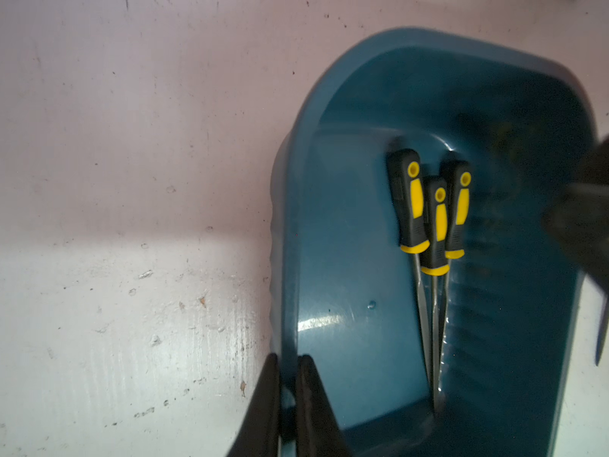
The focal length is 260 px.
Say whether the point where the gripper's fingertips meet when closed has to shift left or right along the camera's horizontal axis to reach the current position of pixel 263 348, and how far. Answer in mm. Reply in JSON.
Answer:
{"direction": "left", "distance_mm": 20}

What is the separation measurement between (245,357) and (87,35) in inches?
7.18

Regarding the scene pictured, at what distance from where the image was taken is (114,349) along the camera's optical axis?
5.40 inches

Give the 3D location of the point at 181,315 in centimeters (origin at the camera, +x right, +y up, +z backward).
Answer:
(-7.2, -4.8, -14.5)

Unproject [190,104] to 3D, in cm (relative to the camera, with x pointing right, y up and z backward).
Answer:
(-6.1, 6.1, -13.0)

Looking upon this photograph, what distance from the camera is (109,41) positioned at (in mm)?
116

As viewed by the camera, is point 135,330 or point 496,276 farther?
point 496,276

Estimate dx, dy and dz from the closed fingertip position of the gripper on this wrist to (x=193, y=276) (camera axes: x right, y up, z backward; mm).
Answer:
(-57, 23, -48)

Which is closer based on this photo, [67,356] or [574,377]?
[67,356]

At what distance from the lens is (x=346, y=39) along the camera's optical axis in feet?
0.487

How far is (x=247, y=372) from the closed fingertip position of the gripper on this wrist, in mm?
83

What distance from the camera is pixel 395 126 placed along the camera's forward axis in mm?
165

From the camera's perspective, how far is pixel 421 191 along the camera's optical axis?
169mm

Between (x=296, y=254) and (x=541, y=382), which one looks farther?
(x=541, y=382)

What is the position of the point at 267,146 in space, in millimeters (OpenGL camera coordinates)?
(-21, 44, -145)

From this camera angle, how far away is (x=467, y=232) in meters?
0.195

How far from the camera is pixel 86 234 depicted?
0.409 feet

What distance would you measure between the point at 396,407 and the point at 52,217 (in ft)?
0.826

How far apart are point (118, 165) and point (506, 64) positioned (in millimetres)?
184

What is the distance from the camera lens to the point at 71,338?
0.426ft

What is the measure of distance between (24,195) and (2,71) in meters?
0.053

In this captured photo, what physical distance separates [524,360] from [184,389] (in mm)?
212

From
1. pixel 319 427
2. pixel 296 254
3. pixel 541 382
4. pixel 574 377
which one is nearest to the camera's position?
pixel 319 427

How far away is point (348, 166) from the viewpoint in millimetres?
160

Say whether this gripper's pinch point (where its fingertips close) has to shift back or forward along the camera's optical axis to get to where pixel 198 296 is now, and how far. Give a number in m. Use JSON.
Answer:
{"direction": "forward", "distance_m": 0.051}

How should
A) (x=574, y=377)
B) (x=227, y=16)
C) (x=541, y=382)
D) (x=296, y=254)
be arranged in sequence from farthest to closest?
(x=574, y=377)
(x=541, y=382)
(x=227, y=16)
(x=296, y=254)

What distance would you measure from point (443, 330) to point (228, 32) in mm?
233
